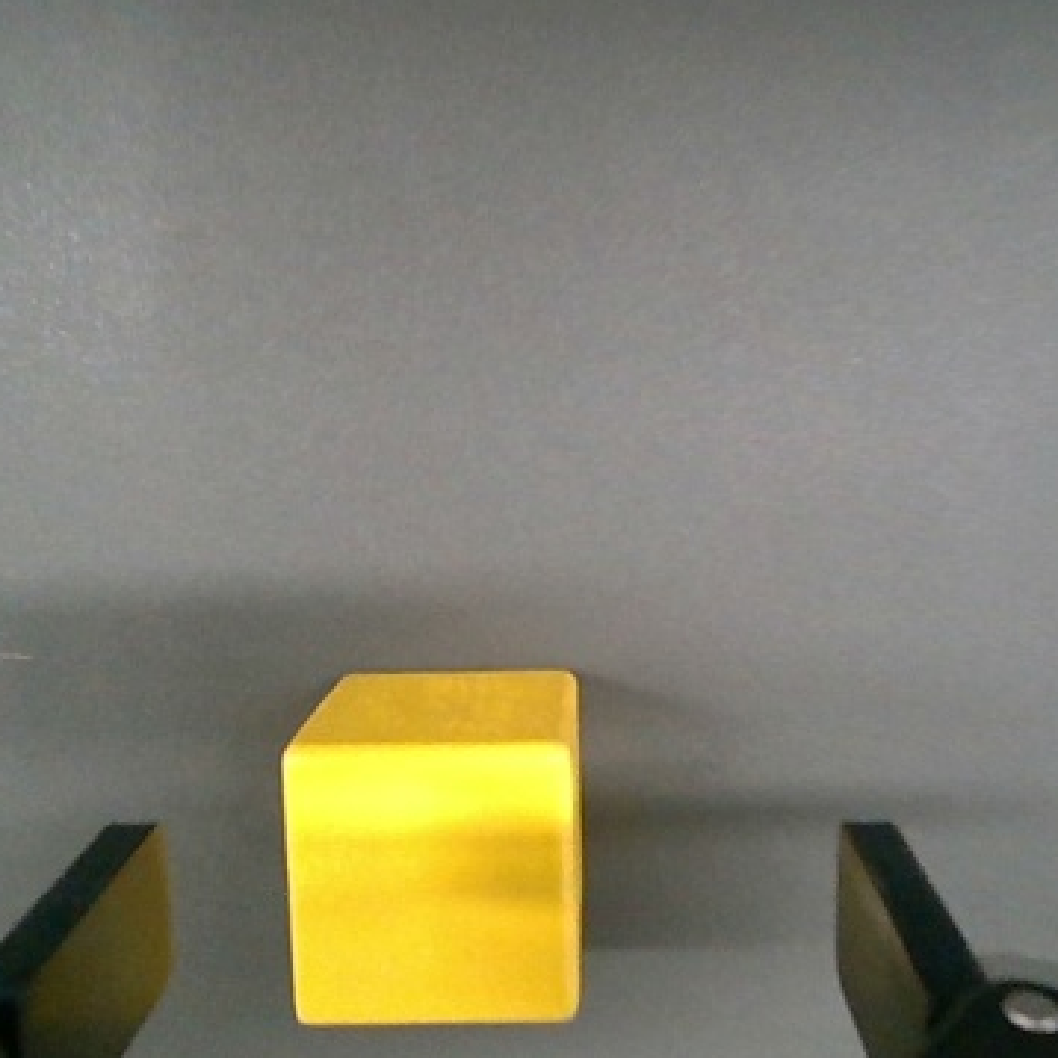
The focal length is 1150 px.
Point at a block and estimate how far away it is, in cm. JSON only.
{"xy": [432, 781], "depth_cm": 19.1}
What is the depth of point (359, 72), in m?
0.233
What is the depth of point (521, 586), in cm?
23.8
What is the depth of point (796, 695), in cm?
23.9
